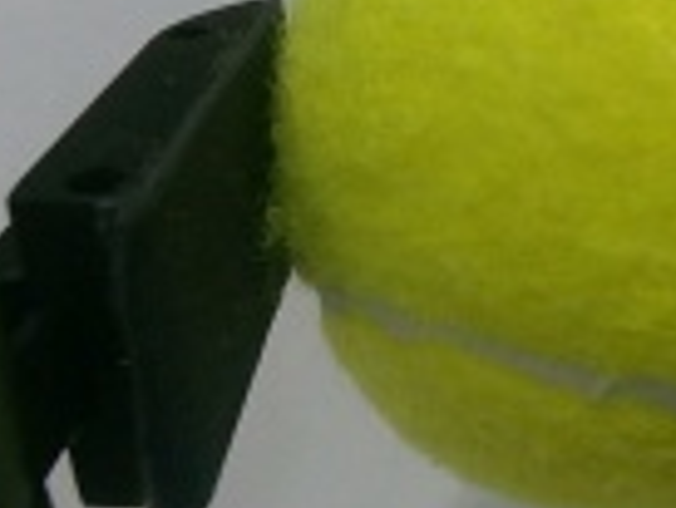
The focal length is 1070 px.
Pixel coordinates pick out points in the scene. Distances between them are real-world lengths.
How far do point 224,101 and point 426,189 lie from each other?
20 mm

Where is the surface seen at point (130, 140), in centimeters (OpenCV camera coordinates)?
(-1.5, -0.9, 8.8)

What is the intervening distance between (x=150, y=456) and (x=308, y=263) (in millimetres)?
23

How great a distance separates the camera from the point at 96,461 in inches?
3.56

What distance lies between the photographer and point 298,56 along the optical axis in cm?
10.1

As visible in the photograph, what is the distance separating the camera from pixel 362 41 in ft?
0.30

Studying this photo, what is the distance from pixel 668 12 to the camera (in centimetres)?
7.8

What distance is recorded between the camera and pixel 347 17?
0.09m

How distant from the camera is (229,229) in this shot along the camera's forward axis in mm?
97

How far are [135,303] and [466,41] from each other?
32 millimetres

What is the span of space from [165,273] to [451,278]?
0.072ft

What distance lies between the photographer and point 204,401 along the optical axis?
94 mm

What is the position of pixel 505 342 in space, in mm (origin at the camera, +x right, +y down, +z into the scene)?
(14, 7, 88)

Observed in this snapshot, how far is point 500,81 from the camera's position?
8.4 centimetres

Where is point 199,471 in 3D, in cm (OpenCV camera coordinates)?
(-1.1, 1.8, 9.4)

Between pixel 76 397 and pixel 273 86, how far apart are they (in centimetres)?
3.4

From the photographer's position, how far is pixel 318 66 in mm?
97

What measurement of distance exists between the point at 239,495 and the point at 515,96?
0.426 ft
